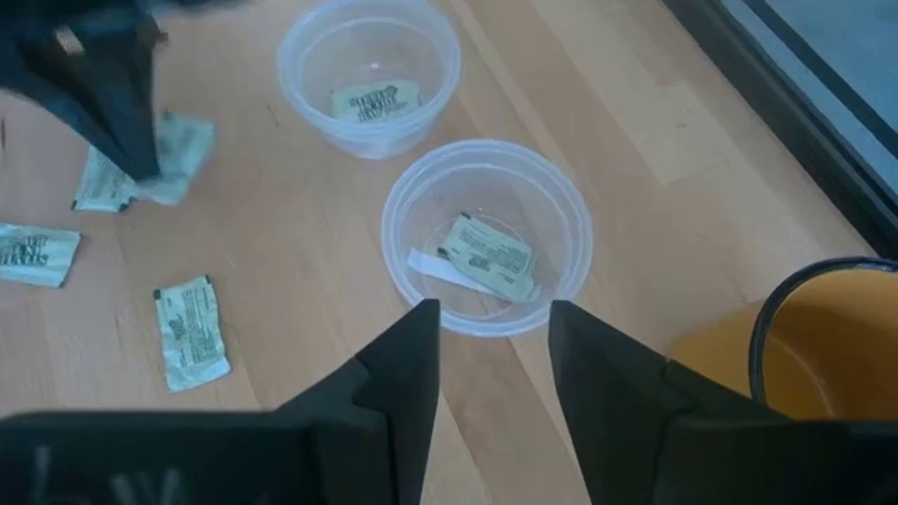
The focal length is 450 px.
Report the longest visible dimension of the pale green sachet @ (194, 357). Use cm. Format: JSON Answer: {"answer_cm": 5.9}
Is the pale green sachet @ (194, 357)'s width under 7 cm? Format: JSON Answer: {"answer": true}
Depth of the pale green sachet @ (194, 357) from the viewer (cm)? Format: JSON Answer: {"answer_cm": 24.6}
